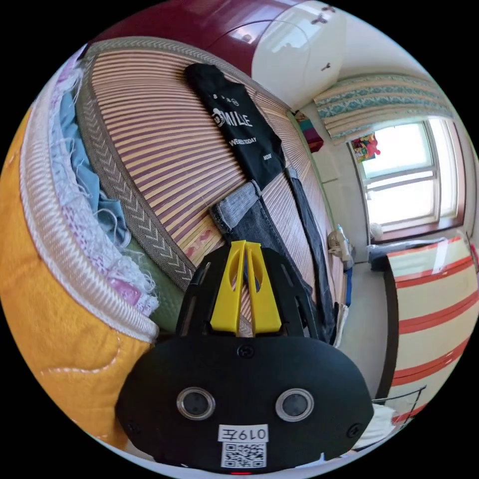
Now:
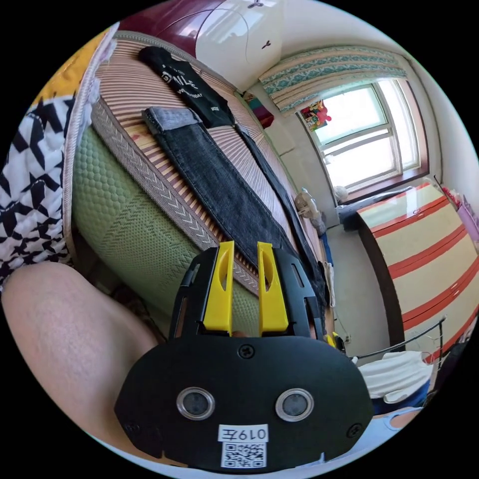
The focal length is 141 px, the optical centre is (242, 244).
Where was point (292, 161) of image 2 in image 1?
[334, 192]
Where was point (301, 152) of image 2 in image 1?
[344, 183]
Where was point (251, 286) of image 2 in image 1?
hidden
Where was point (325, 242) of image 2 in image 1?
[349, 278]
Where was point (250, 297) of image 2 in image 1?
hidden
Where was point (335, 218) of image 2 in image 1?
[364, 256]
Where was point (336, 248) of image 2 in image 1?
[358, 285]
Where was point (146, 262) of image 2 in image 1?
hidden
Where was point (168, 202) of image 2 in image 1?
hidden
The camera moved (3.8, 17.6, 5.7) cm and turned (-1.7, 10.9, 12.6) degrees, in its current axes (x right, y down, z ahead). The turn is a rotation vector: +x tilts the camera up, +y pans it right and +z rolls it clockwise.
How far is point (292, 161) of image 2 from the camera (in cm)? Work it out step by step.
Match in image 1: (334, 192)
Lens distortion: too large to triangulate
Depth ≈ 178.5 cm
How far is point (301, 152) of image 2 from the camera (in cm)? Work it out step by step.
Match in image 1: (344, 183)
Lens distortion: too large to triangulate
Depth ≈ 165.9 cm
